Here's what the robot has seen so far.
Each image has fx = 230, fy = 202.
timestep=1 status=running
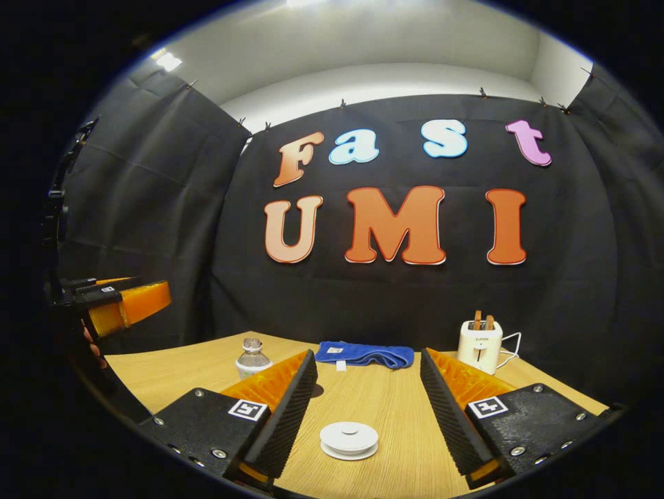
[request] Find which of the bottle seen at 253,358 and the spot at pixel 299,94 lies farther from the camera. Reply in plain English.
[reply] Of the bottle seen at 253,358 and the spot at pixel 299,94, the one with the larger depth is the spot at pixel 299,94.
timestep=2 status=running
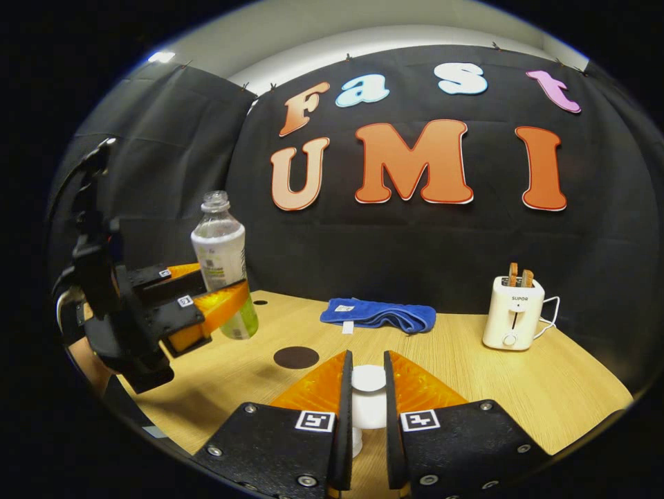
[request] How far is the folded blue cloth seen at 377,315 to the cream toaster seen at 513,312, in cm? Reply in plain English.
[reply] The estimated distance from the cream toaster seen at 513,312 to the folded blue cloth seen at 377,315 is 34.0 centimeters.
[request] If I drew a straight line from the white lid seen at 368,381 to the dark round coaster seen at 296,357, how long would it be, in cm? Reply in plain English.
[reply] Straight-line distance, the white lid seen at 368,381 to the dark round coaster seen at 296,357: 33.3 centimeters.
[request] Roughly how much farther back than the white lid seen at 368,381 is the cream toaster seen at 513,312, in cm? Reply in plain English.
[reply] The additional distance from the camera to the cream toaster seen at 513,312, beyond the white lid seen at 368,381, is 18.0 centimeters.
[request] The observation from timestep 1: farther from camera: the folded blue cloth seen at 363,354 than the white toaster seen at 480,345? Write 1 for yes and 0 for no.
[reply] 1
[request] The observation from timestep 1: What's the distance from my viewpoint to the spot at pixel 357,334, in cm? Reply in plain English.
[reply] Seen from the camera, the spot at pixel 357,334 lies at a depth of 73.8 centimeters.
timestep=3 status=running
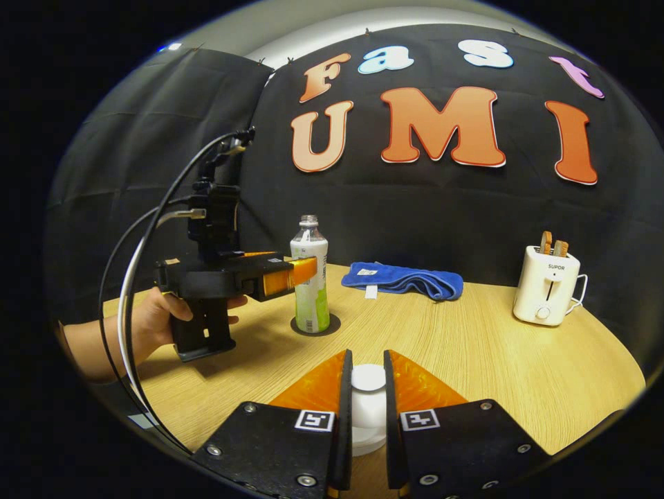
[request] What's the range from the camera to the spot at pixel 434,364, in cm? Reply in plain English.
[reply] In this image, the depth of the spot at pixel 434,364 is roughly 23.2 centimeters.
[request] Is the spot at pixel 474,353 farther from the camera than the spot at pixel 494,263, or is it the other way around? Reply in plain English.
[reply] Seen from the camera, of the spot at pixel 474,353 and the spot at pixel 494,263 the further one is the spot at pixel 494,263.
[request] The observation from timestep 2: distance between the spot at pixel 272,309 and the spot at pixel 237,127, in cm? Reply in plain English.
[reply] The real-world distance between the spot at pixel 272,309 and the spot at pixel 237,127 is approximately 111.7 centimeters.
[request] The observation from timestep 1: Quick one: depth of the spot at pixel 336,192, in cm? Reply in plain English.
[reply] Along the camera's viewing axis, the spot at pixel 336,192 is 87.0 centimeters out.
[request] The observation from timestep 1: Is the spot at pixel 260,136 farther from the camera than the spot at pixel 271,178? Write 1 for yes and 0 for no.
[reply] 1
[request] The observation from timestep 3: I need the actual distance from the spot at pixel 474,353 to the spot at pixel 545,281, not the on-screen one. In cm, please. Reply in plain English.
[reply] The 3D distance between the spot at pixel 474,353 and the spot at pixel 545,281 comes to 19.7 centimeters.
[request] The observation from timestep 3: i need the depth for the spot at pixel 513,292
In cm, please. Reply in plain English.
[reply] Along the camera's viewing axis, the spot at pixel 513,292 is 41.9 centimeters out.
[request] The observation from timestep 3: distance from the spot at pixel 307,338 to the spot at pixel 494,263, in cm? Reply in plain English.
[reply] The estimated distance from the spot at pixel 494,263 to the spot at pixel 307,338 is 50.2 centimeters.
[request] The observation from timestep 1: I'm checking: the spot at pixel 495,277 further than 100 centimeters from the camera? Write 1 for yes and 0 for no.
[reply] 0
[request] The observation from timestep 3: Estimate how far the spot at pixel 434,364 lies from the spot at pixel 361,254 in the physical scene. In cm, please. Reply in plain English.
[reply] The vector from the spot at pixel 361,254 to the spot at pixel 434,364 has a length of 49.7 centimeters.
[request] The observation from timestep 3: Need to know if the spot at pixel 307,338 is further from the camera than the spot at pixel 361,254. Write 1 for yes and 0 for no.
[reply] 0
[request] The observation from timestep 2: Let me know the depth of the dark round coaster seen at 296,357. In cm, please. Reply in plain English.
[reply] From where the picture was taken, the dark round coaster seen at 296,357 is about 38.5 centimeters away.
